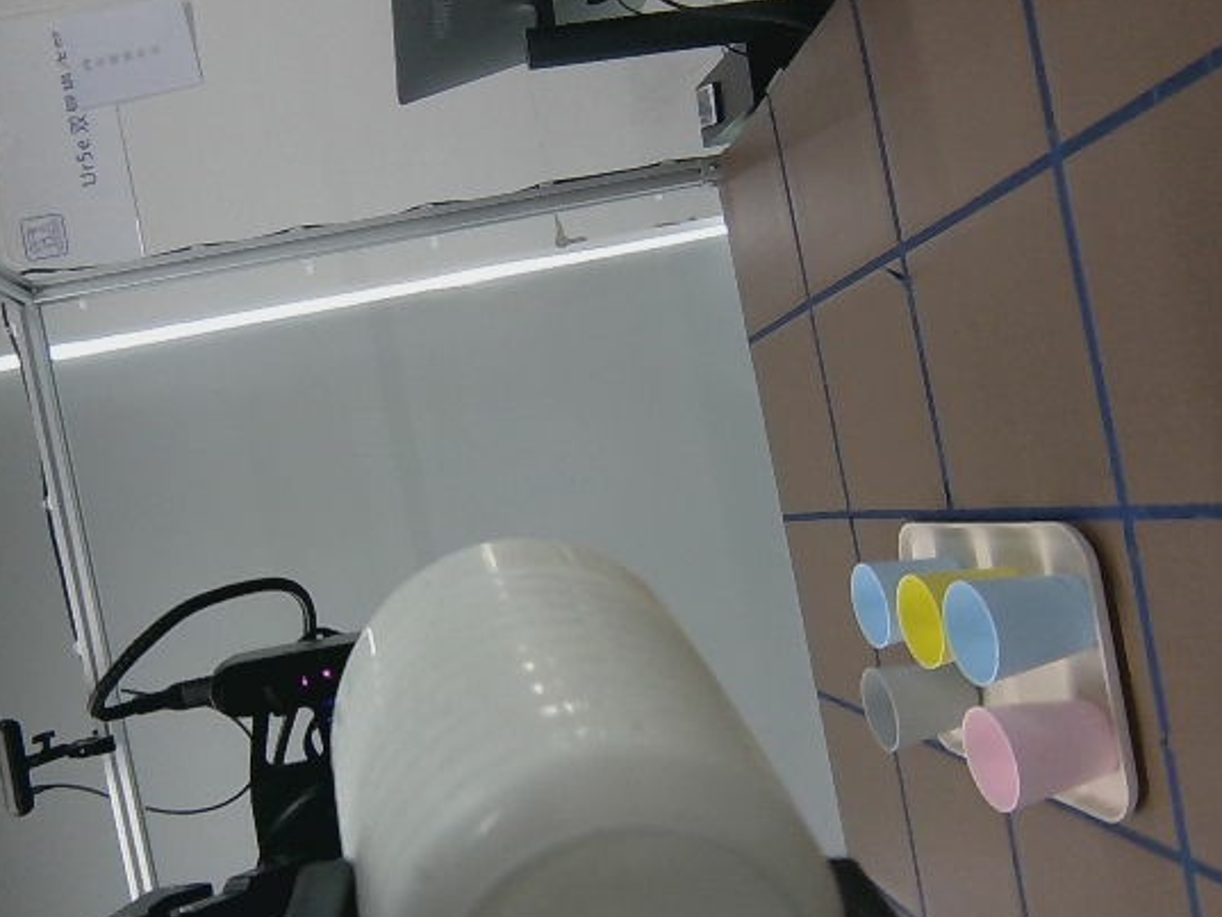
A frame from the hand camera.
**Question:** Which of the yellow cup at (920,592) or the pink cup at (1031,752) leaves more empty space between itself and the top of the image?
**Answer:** The pink cup.

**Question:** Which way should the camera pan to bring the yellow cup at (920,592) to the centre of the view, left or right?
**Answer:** Right.

